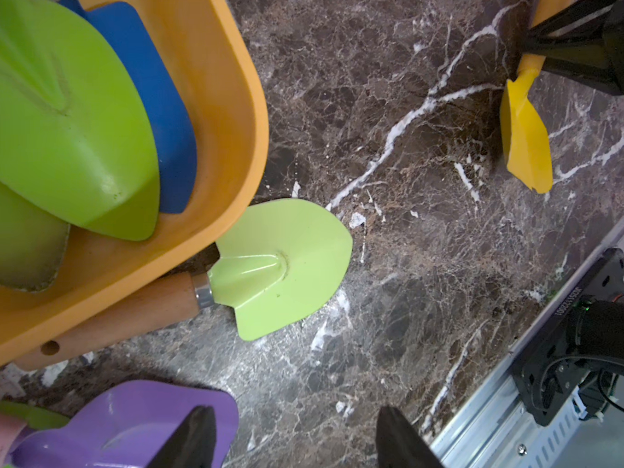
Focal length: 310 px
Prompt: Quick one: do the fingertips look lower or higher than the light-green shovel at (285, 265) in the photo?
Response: Lower

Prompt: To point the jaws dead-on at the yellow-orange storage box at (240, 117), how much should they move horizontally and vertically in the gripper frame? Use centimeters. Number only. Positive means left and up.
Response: [2.4, 7.5]

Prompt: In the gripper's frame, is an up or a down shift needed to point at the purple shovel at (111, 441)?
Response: down

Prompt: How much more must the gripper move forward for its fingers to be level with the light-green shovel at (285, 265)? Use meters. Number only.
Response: 0.100

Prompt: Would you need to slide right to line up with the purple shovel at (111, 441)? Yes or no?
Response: No

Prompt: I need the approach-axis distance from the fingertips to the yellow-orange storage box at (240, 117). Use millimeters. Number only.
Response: 81

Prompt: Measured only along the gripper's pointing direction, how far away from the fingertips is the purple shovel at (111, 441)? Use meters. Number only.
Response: 0.028

